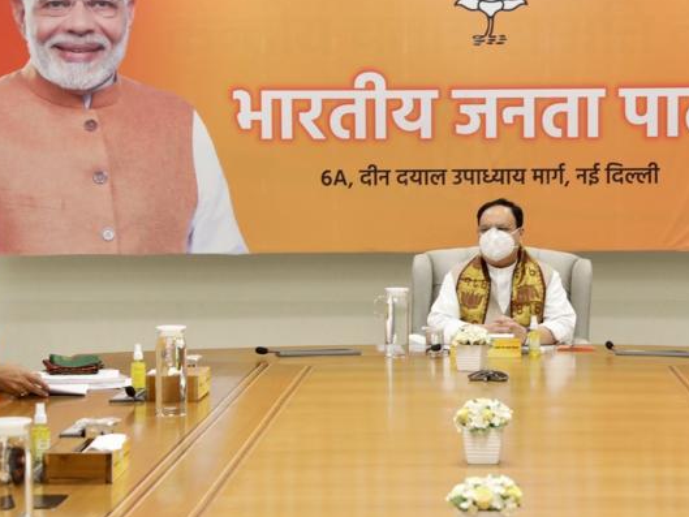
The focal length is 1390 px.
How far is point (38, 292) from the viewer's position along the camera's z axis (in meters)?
7.00

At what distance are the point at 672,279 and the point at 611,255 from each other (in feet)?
1.07

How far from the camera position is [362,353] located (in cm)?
507

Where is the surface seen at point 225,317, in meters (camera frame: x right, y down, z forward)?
(-0.59, 0.29, 6.98)

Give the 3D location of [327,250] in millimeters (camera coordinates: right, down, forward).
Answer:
(-79, -37, 6613)

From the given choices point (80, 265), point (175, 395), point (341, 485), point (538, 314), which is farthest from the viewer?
point (80, 265)

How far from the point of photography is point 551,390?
4.02 m

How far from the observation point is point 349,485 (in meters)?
2.77

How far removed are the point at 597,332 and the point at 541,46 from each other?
4.74 feet

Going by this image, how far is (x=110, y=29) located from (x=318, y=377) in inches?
110

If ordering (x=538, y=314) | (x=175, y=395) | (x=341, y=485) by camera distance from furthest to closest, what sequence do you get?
(x=538, y=314), (x=175, y=395), (x=341, y=485)

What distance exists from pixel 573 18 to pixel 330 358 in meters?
2.41

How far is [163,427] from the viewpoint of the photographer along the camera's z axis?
3447 millimetres

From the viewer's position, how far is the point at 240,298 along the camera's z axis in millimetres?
6981

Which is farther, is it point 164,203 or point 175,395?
point 164,203

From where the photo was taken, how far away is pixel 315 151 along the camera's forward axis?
6604 mm

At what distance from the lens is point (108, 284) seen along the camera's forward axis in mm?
6984

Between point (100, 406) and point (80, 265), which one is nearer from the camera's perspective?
point (100, 406)

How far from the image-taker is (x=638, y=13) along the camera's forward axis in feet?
21.1

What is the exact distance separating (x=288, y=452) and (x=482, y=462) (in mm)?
461

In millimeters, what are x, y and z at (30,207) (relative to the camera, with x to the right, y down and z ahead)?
(-1442, -233, 6562)

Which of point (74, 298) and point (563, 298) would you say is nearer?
point (563, 298)

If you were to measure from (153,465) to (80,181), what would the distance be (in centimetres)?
378
